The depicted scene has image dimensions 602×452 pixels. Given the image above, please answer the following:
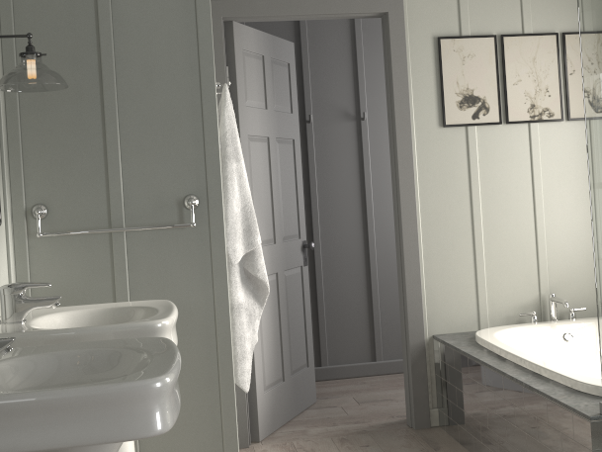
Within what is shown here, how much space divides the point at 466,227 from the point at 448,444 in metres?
1.08

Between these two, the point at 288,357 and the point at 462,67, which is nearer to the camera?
the point at 462,67

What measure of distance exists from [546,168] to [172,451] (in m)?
2.44

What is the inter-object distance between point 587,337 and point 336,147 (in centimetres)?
209

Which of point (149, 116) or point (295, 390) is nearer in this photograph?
point (149, 116)

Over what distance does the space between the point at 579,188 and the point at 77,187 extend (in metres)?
2.66

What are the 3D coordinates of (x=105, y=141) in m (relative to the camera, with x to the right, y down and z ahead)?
(-0.72, -0.31, 3.20)

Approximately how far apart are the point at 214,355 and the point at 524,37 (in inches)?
94.5

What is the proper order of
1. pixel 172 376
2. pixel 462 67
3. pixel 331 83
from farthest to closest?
pixel 331 83
pixel 462 67
pixel 172 376

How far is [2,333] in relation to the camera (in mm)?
2402

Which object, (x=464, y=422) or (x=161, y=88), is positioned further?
(x=464, y=422)

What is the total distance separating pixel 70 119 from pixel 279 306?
6.15 feet

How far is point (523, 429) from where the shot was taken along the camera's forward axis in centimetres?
336

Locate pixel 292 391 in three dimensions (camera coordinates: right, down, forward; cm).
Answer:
(-5, 90, 480)

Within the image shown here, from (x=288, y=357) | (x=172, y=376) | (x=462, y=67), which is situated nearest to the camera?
(x=172, y=376)

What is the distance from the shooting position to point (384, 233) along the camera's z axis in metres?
5.76

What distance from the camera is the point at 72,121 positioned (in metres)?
3.18

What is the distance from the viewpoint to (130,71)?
320 cm

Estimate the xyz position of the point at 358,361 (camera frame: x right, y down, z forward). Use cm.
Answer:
(37, 88, 576)

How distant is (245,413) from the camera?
170 inches

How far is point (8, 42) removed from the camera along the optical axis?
3125mm

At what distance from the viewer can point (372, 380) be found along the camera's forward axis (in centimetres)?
563

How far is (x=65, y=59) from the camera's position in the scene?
125 inches
